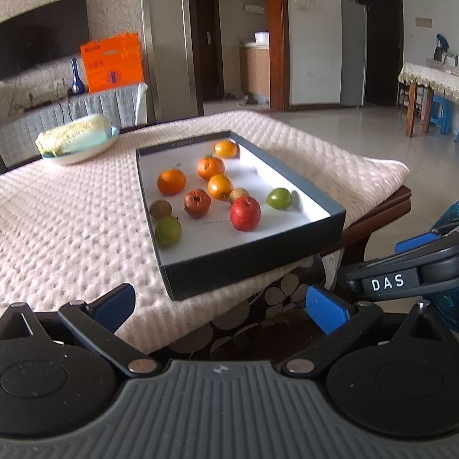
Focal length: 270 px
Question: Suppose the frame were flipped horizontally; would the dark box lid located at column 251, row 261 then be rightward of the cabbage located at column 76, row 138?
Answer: no

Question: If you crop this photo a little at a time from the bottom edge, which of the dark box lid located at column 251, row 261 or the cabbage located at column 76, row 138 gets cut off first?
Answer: the dark box lid

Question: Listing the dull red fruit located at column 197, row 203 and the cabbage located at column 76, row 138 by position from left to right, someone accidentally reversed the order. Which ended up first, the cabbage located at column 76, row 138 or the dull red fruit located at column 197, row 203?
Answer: the dull red fruit

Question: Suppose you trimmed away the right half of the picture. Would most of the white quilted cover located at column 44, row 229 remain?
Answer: yes

